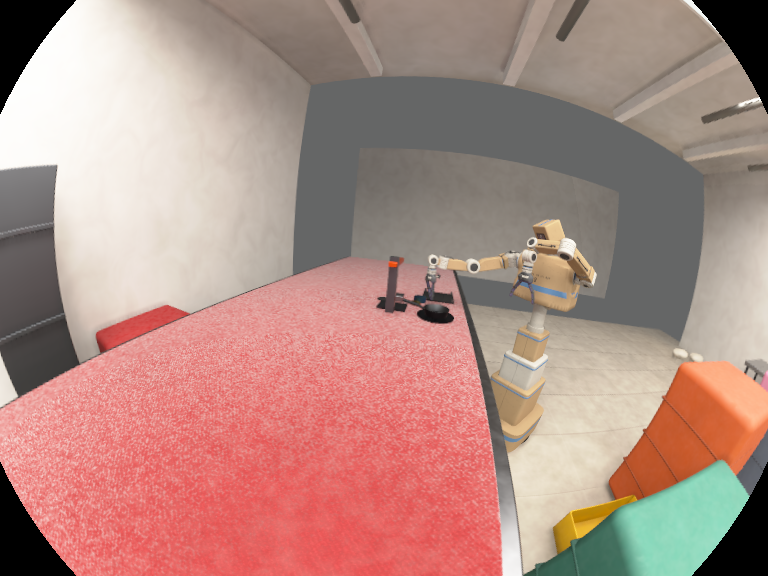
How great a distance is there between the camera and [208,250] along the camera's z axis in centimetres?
239.9

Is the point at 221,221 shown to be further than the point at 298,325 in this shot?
Yes

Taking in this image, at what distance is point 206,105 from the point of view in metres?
1.753

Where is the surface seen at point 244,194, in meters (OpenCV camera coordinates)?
(-1.813, -1.215, 2.806)

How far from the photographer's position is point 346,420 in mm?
636

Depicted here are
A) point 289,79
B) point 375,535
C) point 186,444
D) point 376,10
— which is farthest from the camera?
point 289,79

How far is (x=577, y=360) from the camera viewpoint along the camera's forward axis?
105.74 inches

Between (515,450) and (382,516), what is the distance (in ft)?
5.233

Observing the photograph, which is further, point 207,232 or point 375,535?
point 207,232

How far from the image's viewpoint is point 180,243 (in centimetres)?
198.5

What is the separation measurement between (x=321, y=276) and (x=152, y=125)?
228.1cm

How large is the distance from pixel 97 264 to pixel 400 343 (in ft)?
7.907

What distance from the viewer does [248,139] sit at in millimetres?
2577

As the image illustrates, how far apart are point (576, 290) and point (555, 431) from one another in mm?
1227

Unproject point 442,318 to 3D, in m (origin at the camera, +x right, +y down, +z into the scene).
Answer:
(0.344, 0.179, 1.458)

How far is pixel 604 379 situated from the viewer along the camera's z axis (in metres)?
2.170

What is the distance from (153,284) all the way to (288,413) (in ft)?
7.350

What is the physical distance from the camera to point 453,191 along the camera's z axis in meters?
7.456

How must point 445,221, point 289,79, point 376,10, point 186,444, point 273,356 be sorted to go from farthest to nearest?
point 445,221
point 289,79
point 376,10
point 273,356
point 186,444

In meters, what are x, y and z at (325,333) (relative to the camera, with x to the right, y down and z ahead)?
(-0.277, 0.215, 1.167)

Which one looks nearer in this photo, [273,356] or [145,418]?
[145,418]

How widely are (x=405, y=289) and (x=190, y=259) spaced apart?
226.9 centimetres

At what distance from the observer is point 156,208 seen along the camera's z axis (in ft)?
5.266
